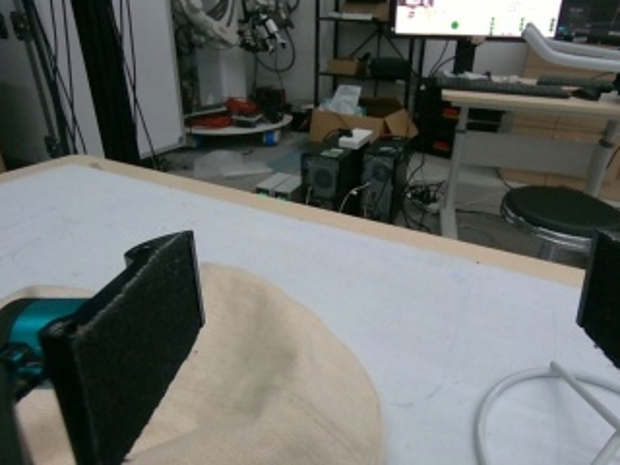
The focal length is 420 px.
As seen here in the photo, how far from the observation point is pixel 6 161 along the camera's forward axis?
2.35 meters

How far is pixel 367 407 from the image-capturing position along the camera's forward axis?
0.23m

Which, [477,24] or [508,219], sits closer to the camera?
[508,219]

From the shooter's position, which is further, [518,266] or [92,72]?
[92,72]

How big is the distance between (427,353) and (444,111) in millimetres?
2645

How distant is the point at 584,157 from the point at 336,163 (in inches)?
44.38

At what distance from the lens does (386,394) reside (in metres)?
0.27

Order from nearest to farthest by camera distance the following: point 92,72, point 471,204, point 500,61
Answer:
point 92,72, point 471,204, point 500,61

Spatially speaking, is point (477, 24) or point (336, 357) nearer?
point (336, 357)

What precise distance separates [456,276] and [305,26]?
3.39m

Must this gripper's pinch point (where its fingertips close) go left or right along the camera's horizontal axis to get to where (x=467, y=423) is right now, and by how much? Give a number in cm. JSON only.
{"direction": "right", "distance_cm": 7.7}

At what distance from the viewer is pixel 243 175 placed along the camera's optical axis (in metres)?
2.53

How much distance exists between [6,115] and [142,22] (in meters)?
0.81

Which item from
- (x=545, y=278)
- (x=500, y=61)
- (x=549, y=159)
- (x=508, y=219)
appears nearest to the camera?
(x=545, y=278)

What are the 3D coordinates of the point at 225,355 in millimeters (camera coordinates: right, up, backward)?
(-50, -74, -258)

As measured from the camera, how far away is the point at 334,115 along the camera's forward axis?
272.9cm

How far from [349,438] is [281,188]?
5.774ft

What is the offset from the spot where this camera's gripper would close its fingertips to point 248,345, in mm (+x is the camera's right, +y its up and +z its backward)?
(-54, -62, -147)

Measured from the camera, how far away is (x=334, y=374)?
0.788 ft

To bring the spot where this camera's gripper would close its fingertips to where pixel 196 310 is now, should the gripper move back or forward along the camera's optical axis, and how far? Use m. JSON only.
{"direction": "back", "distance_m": 0.018}

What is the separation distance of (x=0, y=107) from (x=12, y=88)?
0.15 meters

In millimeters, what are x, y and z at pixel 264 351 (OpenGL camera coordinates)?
(-26, -70, -249)

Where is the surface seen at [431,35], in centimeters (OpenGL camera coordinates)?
(47.5, 77.2, -161.1)

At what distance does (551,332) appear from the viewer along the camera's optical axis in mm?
318

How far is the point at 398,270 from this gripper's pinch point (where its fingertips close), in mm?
297

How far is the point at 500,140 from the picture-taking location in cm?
181.4

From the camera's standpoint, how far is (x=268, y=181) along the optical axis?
2.05m
